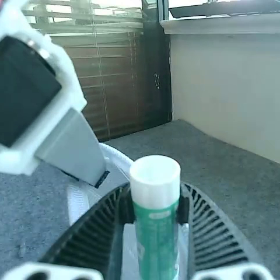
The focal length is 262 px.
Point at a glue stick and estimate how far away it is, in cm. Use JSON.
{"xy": [154, 224], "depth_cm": 11.2}
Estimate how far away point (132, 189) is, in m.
0.111
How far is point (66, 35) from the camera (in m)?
0.651
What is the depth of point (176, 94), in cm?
86.5
